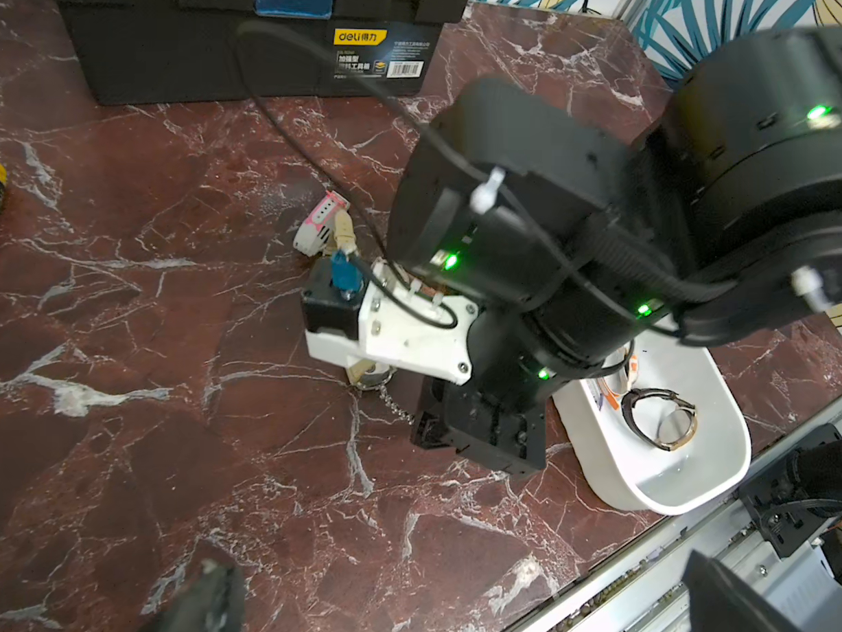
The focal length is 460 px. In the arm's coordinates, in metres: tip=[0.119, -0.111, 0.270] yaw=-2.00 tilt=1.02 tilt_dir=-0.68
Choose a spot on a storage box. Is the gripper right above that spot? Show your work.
Storage box: pixel (699, 490)
Where the gripper would land: (313, 587)
Offset right in the picture ≈ 0.311 m
Offset up in the picture ≈ 0.071 m
Picture right, in the arm's axes = (cos(yaw), sin(yaw)) = (cos(-2.00), sin(-2.00)) = (-0.416, -0.909)
Picture up, in the arm's axes = (-sin(yaw), cos(yaw)) = (0.909, -0.416)
Move = offset right × picture right + offset up × picture up = 0.311 × (-0.416, -0.909) + 0.071 × (0.909, -0.416) = (-0.065, -0.312) m
Goal = tip + move = (0.119, -0.111) + (-0.065, -0.312) = (0.054, -0.423) m
Distance to move = √((-0.065)² + (-0.312)²) = 0.319 m
Lined up (within 0.02 m)? 0.319 ≥ 0.02, so no
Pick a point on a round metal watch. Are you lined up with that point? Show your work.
Round metal watch: pixel (369, 376)
Where the gripper would land: (313, 587)
Offset right in the picture ≈ 0.022 m
Offset up in the picture ≈ 0.146 m
Picture right, in the arm's axes = (cos(yaw), sin(yaw)) = (cos(-2.00), sin(-2.00)) = (-0.416, -0.909)
Picture up, in the arm's axes = (-sin(yaw), cos(yaw)) = (0.909, -0.416)
Move = offset right × picture right + offset up × picture up = 0.022 × (-0.416, -0.909) + 0.146 × (0.909, -0.416) = (0.124, -0.081) m
Goal = tip + move = (0.119, -0.111) + (0.124, -0.081) = (0.243, -0.192) m
Distance to move = √(0.124² + (-0.081)²) = 0.148 m
Lined up (within 0.02 m)? 0.148 ≥ 0.02, so no
